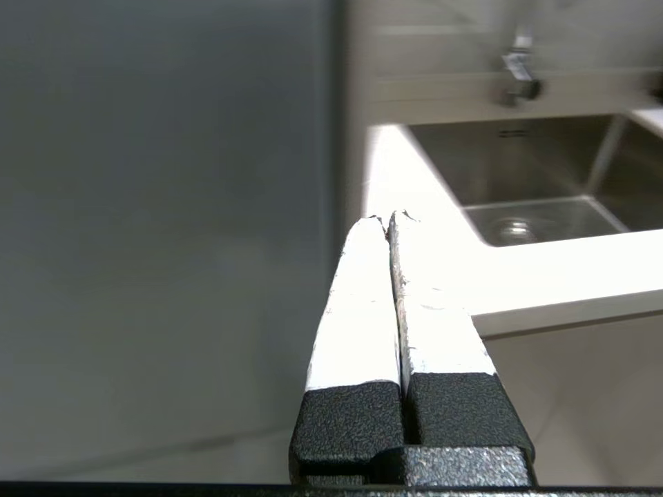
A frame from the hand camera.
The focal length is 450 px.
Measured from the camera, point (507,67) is 81.1 cm away.
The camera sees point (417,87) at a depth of 85.3 cm.
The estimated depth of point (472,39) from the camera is 82.2 cm.
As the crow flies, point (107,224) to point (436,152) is 72.2 cm.
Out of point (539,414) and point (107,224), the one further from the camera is point (539,414).
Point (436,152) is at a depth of 84.6 cm.
